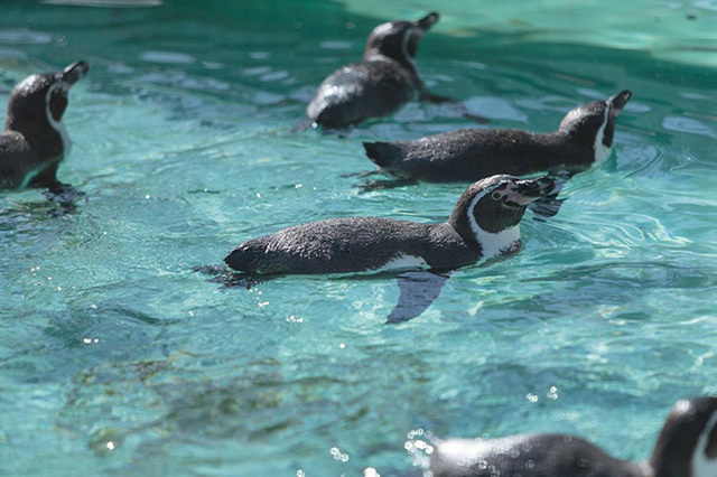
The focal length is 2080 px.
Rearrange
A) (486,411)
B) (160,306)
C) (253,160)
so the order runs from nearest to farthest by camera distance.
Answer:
(486,411), (160,306), (253,160)

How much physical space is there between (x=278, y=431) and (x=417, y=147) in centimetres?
491

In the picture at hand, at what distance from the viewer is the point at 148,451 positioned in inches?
275

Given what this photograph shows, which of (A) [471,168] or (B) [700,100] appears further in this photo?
(B) [700,100]

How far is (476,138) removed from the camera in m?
12.0

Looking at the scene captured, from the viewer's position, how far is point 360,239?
9.49 meters

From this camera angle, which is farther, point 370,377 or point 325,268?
point 325,268

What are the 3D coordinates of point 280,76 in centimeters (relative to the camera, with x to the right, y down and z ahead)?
(-62, -130, 1669)

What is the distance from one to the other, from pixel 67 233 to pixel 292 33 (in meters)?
8.57

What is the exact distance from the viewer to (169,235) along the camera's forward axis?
35.4ft

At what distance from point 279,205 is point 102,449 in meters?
4.64

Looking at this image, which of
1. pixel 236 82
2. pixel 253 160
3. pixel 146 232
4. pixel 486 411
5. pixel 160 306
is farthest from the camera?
pixel 236 82

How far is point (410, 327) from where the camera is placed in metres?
8.69

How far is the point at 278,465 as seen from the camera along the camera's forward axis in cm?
684

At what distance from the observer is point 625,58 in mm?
16995

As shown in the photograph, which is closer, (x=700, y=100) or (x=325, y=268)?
(x=325, y=268)

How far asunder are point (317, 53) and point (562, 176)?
585cm

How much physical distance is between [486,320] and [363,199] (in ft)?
9.88

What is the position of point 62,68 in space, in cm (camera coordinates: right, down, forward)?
(-249, -143, 1749)

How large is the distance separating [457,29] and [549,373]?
1156cm

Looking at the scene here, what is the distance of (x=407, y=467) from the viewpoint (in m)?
6.72

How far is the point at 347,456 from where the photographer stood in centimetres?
691

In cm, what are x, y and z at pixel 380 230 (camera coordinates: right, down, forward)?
(10, -4, 963)
